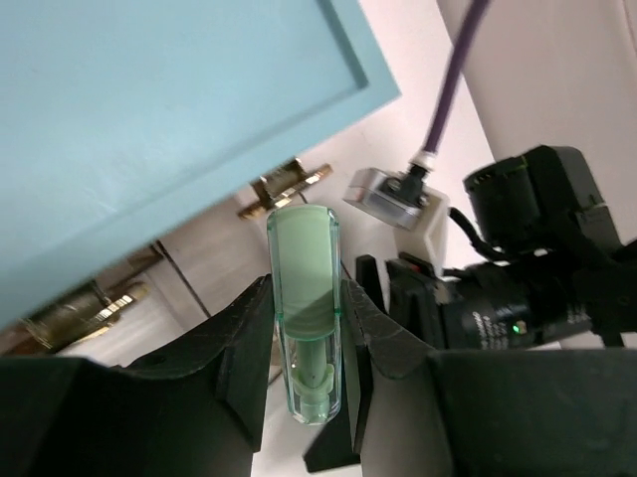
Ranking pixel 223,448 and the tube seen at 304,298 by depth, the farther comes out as the tube seen at 304,298.
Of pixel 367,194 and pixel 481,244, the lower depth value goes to pixel 367,194.
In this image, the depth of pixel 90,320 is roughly 0.10 m.
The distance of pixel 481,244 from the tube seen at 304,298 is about 0.17 m.
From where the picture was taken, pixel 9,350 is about 0.14 m away.
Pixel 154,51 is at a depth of 0.09 m.
